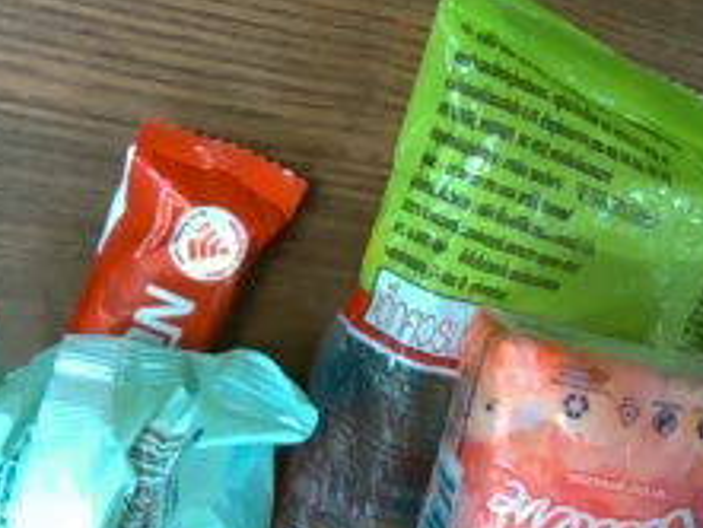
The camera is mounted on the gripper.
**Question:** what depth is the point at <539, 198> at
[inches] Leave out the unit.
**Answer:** 7.7

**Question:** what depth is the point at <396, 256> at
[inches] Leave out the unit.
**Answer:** 7.9

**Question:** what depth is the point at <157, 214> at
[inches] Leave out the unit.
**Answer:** 8.2

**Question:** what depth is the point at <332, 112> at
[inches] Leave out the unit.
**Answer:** 8.8

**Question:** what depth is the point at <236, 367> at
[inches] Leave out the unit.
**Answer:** 7.5

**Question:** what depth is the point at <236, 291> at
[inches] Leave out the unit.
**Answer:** 8.5

